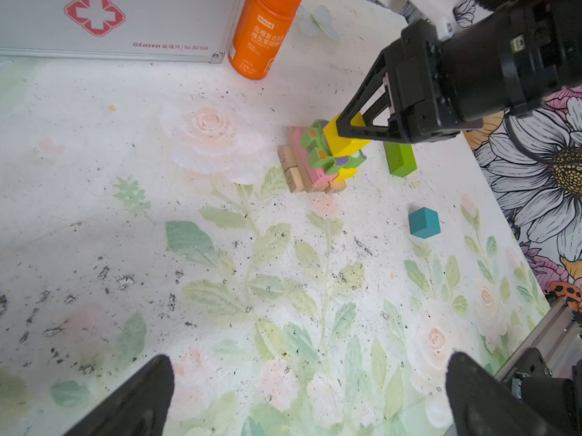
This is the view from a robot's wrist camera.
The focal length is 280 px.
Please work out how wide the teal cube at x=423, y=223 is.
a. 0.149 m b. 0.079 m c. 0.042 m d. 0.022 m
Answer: c. 0.042 m
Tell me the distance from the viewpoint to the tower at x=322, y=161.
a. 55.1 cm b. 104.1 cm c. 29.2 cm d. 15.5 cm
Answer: c. 29.2 cm
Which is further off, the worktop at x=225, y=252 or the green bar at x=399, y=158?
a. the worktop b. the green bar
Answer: b. the green bar
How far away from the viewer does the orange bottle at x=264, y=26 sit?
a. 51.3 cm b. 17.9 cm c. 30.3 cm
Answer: c. 30.3 cm
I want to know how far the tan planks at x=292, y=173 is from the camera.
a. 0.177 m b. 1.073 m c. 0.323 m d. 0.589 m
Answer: c. 0.323 m
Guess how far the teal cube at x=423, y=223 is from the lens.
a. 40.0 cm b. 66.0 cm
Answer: a. 40.0 cm
